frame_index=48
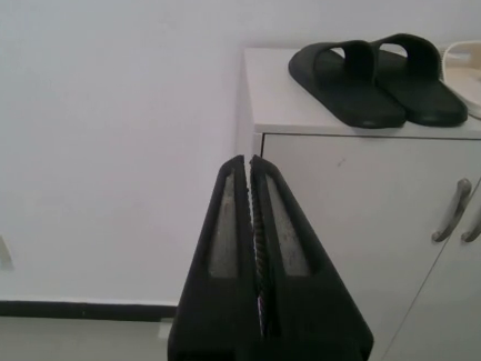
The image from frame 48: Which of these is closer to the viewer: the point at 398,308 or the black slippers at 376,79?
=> The black slippers at 376,79 is in front.
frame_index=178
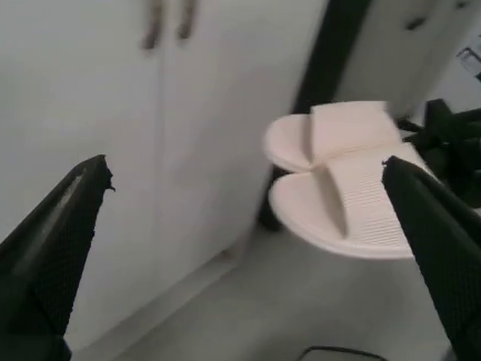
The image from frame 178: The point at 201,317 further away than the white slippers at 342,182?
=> yes
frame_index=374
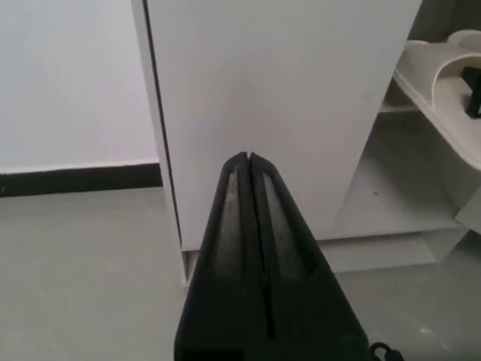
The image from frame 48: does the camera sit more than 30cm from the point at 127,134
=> yes
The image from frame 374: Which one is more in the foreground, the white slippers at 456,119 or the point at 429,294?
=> Closer: the white slippers at 456,119
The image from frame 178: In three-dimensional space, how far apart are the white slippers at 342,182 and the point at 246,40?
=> 25.3cm or so.
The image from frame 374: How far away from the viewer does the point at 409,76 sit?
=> 47.9cm or so.
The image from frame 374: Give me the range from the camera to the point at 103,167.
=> The camera is 81.0cm from the point at 103,167.
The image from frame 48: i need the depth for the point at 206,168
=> Roughly 78.4cm from the viewpoint.
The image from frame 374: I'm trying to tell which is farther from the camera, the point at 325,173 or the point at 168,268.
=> The point at 168,268 is farther.
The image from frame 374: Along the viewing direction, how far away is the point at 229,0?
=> About 32.9cm.
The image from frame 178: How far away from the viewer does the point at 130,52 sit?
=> Estimated at 33.8cm.
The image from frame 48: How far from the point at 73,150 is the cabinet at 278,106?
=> Approximately 50.7cm.
